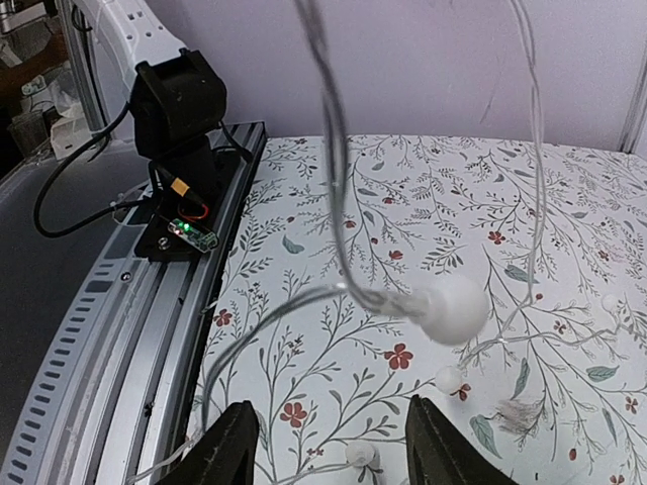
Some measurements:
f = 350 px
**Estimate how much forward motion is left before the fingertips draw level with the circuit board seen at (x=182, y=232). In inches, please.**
8.1 inches in the pointing direction.

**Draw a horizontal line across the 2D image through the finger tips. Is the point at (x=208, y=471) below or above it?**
The point at (x=208, y=471) appears below the finger tips in the 2D image.

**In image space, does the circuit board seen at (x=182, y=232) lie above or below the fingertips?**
In the picture, the circuit board seen at (x=182, y=232) is above the fingertips.

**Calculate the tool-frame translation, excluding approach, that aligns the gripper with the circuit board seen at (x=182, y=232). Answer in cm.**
It's 12.9 centimeters to the left and 3.1 centimeters down.

